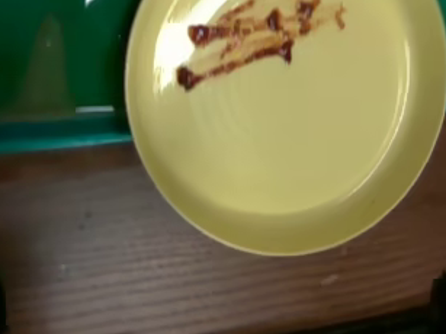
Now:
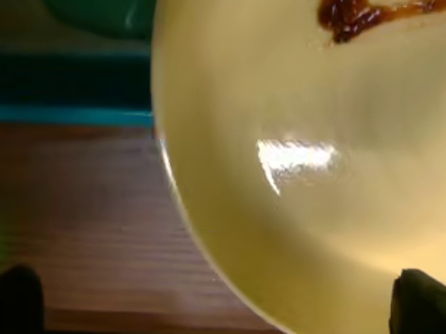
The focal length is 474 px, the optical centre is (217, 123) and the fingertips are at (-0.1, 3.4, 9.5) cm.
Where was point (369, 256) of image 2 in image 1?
[235, 205]
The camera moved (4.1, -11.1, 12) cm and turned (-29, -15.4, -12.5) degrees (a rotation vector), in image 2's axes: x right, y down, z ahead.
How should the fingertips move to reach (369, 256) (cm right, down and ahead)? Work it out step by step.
Same point in image 1: (235, 205)
Lens distortion: small
Corrected for the turn = (235, 205) rotated by (29, 15.4, 12.5) degrees = (381, -26)
Disparity in y = -26 − 256 = -282 px
Pixels from centre = -26 − 123 = -149 px
Depth = (focal length × move down − pixels from centre × move ahead) ÷ disparity = (474 × (-11.1) − (-149) × 12) ÷ (-282) = (-5261.4 − (-1788)) ÷ (-282) = -3473.4 ÷ (-282) = 12.3 cm
Right of the camera = (x − centre x) × depth ÷ focal length = (369 − 217) × 12.3 ÷ 474 = 3.9 cm
Down from the camera = (y − centre y) × depth ÷ focal length = (256 − 123) × 12.3 ÷ 474 = 3.5 cm
From the fingertips = (right, down, depth) − fingertips = (3.9, 3.5, 12.3) − (-0.1, 3.4, 9.5) = (4.0, 0.1, 2.8) cm
Between the fingers? no
